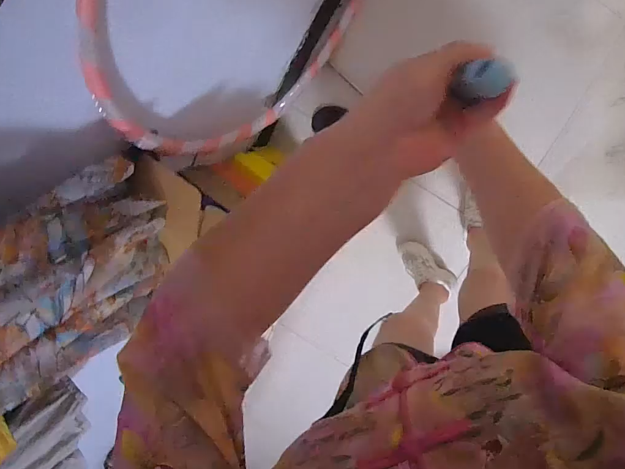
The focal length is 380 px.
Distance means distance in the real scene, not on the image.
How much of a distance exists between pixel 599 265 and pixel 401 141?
0.572 feet

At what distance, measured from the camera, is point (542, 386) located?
0.605ft

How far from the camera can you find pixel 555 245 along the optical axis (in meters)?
0.24

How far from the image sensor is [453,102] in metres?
0.21

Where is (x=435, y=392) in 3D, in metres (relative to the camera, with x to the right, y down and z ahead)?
(0.081, 0.114, 0.239)

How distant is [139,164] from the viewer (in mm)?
667

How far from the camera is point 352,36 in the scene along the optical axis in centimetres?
98.7

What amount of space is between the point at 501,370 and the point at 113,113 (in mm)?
661

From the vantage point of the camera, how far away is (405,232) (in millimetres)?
1144

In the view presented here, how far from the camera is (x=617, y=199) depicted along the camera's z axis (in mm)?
848

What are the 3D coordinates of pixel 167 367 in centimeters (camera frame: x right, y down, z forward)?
(-8.9, 7.8, 20.1)

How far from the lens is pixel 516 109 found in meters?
0.89

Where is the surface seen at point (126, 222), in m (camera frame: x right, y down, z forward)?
(-0.323, -0.013, 0.586)

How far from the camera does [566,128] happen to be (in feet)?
2.78
